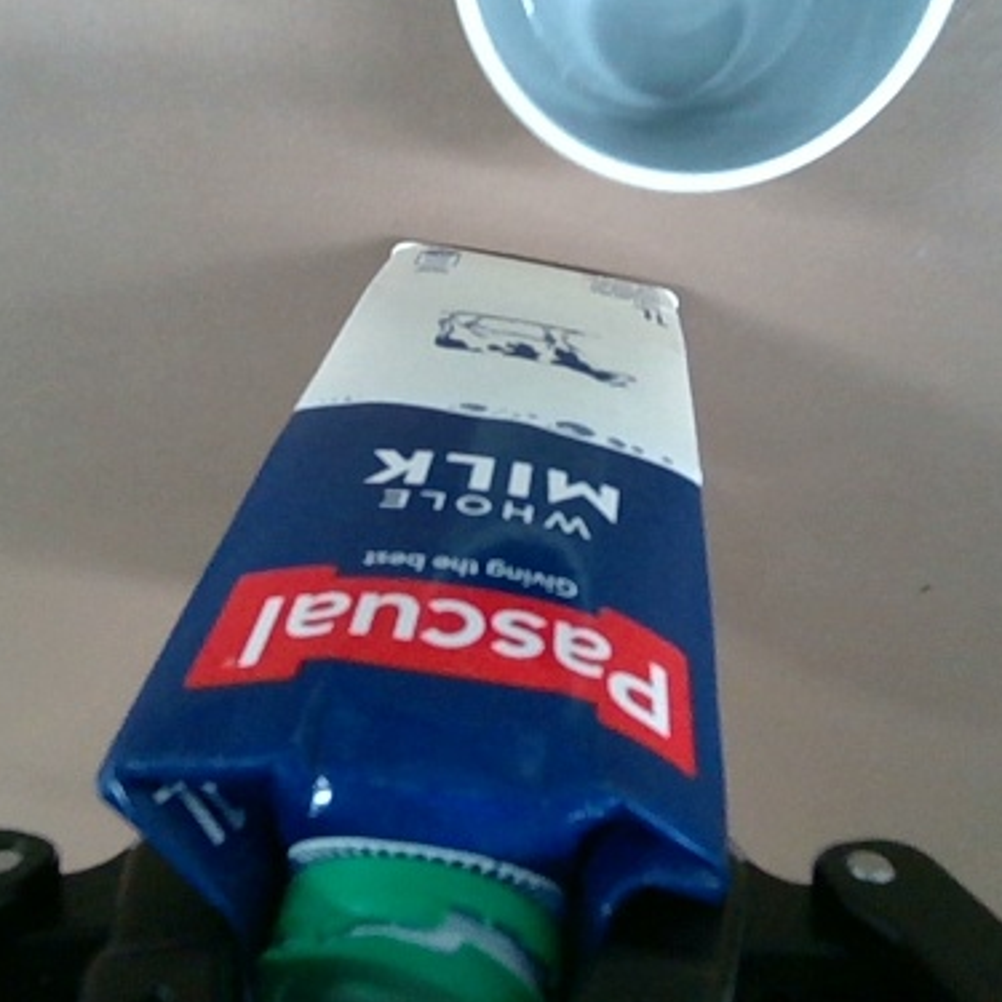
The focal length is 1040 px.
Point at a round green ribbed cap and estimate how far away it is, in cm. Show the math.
Position in the image: (410, 944)
Endpoints: (273, 944), (557, 944)
Span in the image = 557 − 273 = 284 px
Physical span ≈ 2.6 cm
Depth = focal length × physical span ÷ span in the image = 1040 × 2.6 ÷ 284 = 9.5 cm
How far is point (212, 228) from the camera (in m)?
0.28
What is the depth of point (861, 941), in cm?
10.4
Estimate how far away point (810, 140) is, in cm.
16.5
